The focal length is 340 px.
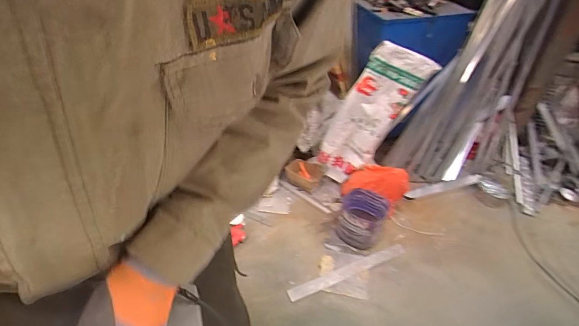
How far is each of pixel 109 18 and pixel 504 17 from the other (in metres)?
1.762

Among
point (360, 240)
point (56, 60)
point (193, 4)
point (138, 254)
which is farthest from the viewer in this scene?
point (360, 240)

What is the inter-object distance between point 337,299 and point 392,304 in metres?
0.212

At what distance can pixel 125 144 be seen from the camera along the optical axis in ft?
0.706

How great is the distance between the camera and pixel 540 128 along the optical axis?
1892mm

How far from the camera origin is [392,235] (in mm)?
1489

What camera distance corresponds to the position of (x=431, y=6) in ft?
5.101

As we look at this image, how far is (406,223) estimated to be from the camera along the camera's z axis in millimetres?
1589

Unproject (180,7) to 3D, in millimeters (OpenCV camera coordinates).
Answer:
(-59, -83, 183)

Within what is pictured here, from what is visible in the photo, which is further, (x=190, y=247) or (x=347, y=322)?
(x=347, y=322)

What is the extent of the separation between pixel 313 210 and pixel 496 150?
1006mm

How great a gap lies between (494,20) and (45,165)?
1.764 metres

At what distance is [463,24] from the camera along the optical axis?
5.155ft

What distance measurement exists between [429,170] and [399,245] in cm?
45.8

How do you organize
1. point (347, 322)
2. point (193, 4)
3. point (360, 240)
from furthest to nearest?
point (360, 240), point (347, 322), point (193, 4)

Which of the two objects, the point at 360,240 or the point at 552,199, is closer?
the point at 360,240

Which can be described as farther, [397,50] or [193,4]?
[397,50]

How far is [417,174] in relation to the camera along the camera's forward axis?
1.762m

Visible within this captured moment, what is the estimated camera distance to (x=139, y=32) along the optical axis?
17.3cm

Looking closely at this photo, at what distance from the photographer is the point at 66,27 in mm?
157

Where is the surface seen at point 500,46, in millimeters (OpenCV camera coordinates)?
(964, -531, 1551)

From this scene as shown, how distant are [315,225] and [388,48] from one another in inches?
32.44

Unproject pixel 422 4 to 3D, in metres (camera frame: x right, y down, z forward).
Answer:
(0.624, -0.742, 1.595)
